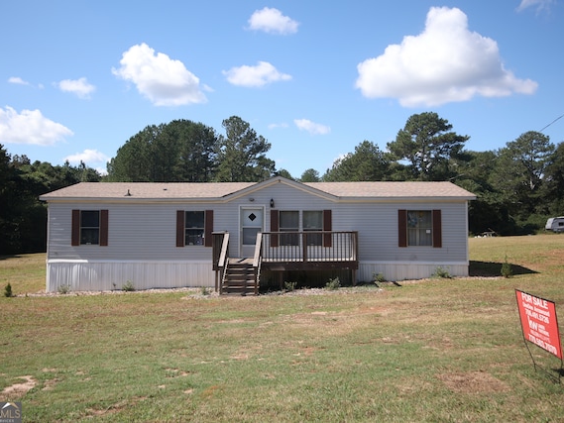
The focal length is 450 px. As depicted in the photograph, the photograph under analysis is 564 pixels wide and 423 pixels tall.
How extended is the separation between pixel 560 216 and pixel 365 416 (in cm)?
5166

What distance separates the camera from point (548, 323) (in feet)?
18.7

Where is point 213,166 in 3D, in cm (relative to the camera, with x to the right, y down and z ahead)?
(-831, -542, 5476)

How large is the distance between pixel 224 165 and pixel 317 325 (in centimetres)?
4351

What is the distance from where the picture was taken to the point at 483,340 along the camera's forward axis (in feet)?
24.9

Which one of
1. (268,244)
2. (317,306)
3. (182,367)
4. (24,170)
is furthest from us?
(24,170)

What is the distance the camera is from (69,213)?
17.1 metres

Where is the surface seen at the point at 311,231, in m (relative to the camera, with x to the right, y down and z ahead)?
(1.08, 0.72, 16.50)

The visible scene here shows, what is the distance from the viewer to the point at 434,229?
54.8 feet

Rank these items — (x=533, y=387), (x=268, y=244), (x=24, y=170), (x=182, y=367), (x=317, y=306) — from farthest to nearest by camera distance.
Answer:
1. (x=24, y=170)
2. (x=268, y=244)
3. (x=317, y=306)
4. (x=182, y=367)
5. (x=533, y=387)

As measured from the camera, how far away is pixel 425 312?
34.1ft

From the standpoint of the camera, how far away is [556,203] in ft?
167

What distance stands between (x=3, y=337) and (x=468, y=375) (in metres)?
8.80

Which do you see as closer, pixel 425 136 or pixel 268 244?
pixel 268 244

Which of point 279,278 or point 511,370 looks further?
point 279,278

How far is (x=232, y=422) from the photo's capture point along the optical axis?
179 inches

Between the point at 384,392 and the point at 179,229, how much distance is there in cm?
1285

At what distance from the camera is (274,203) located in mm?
16654

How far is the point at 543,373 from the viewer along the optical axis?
19.0ft

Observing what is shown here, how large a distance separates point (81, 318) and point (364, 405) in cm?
860

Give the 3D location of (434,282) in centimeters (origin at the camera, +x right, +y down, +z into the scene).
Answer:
(521, 244, 1551)

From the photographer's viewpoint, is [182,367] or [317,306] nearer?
[182,367]

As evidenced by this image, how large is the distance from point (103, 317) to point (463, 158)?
51.2 m
